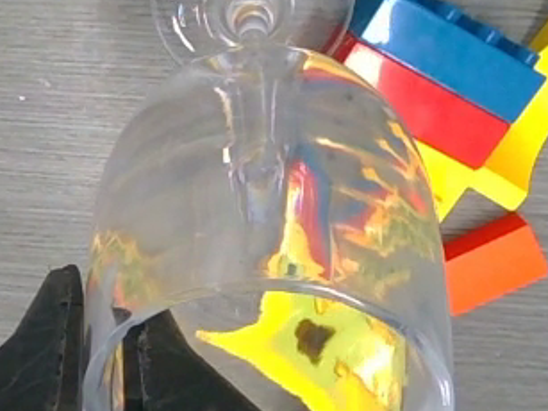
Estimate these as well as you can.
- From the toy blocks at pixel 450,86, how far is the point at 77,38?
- ~134 mm.
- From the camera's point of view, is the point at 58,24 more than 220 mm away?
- Yes.
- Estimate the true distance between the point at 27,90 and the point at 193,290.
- ~204 mm.
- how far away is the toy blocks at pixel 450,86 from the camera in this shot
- ~276 mm.
